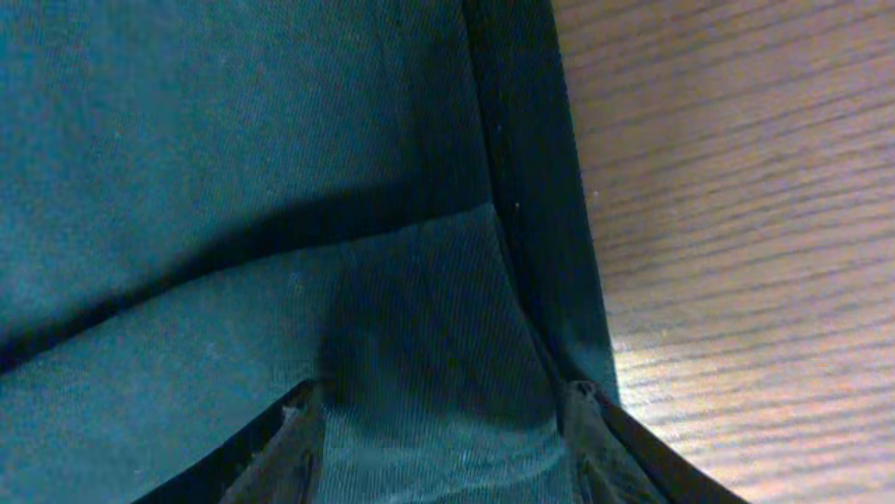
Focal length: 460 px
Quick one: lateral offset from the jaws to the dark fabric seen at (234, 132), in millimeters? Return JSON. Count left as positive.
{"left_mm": 49}
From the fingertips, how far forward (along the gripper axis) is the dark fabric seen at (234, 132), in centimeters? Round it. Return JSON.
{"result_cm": 4}
